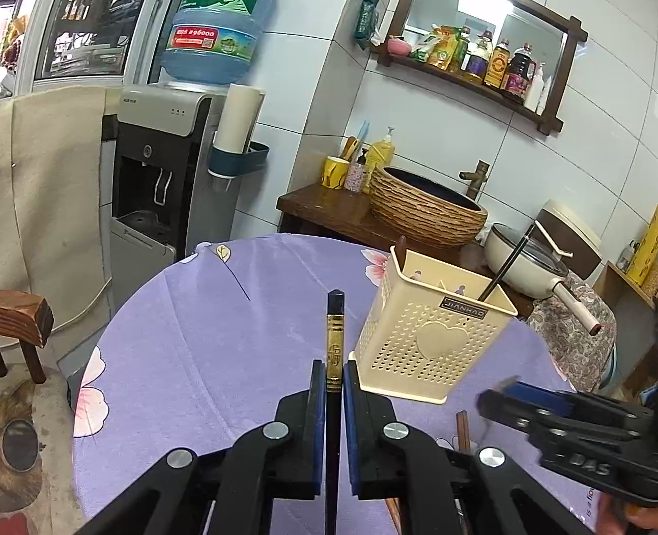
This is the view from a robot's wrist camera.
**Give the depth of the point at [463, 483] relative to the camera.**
5.9 centimetres

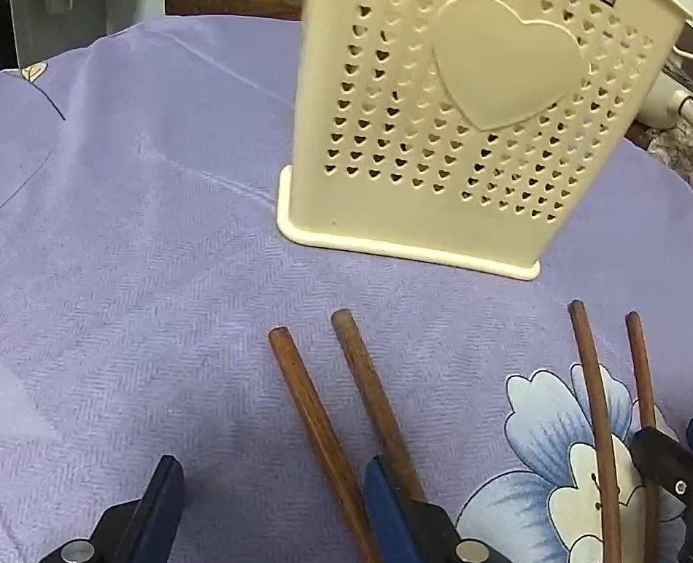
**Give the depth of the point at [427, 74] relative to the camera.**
14.0 centimetres

